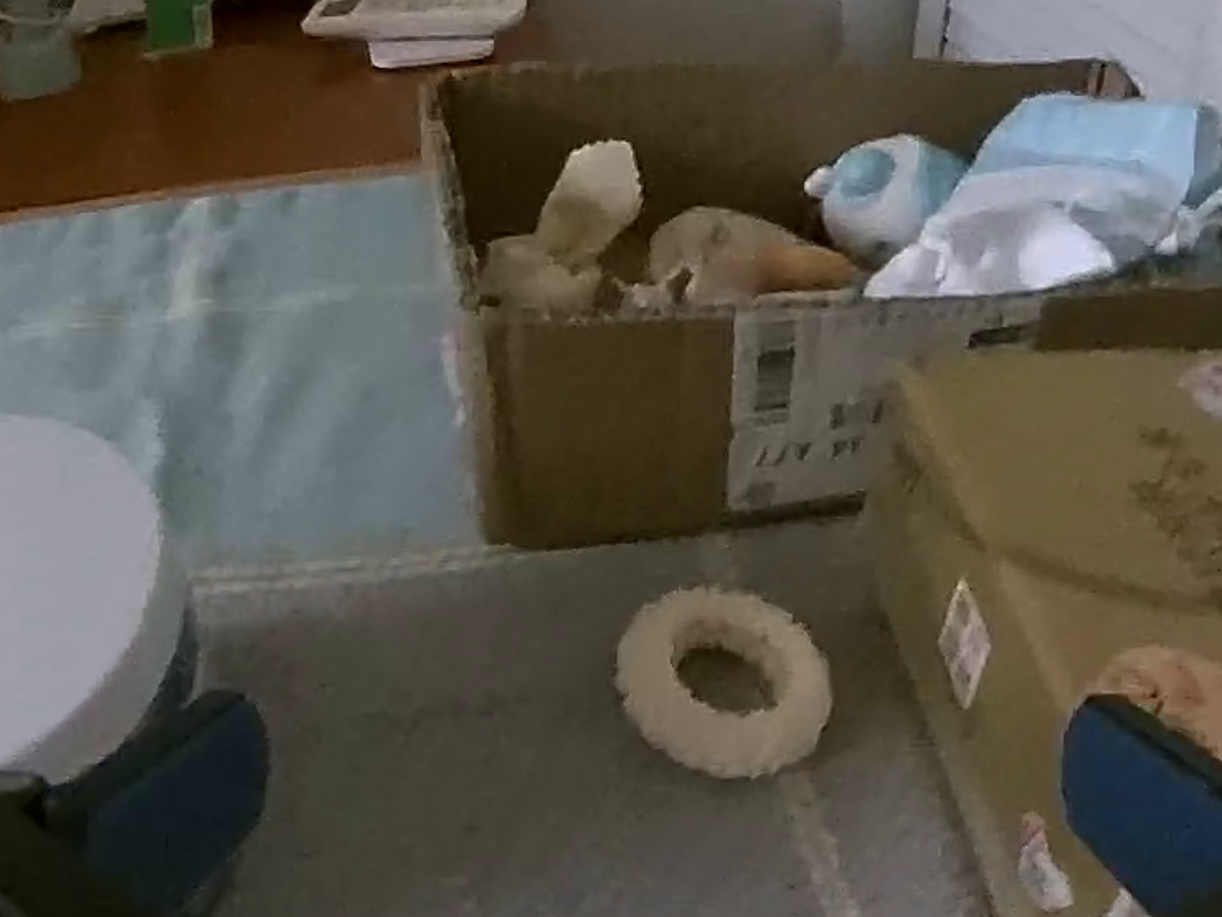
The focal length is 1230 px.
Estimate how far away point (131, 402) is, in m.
0.33
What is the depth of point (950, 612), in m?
0.23
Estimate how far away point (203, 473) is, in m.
0.31
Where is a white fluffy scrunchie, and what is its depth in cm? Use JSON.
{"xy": [738, 745], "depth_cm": 23.6}
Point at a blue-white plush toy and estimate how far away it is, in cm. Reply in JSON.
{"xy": [876, 194], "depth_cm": 35.2}
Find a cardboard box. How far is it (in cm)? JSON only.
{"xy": [1077, 529], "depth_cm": 21.2}
